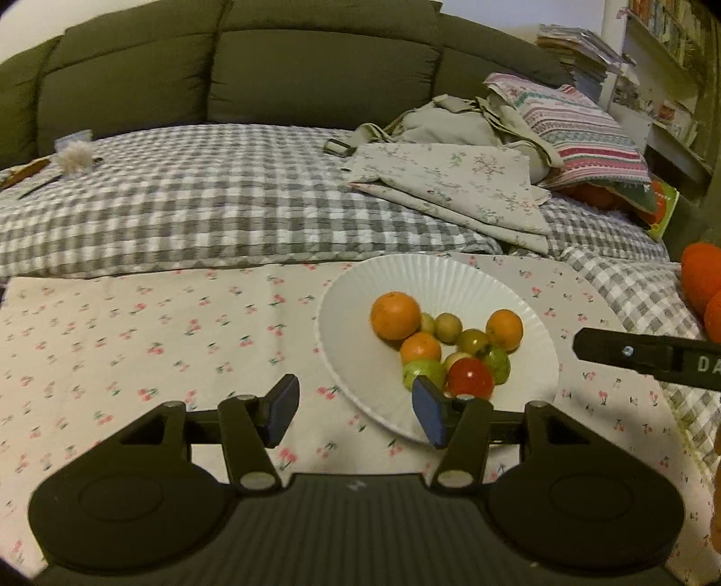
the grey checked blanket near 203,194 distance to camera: 0.36 m
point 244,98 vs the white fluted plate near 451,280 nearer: the white fluted plate near 451,280
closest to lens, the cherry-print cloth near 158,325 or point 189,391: point 189,391
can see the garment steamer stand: no
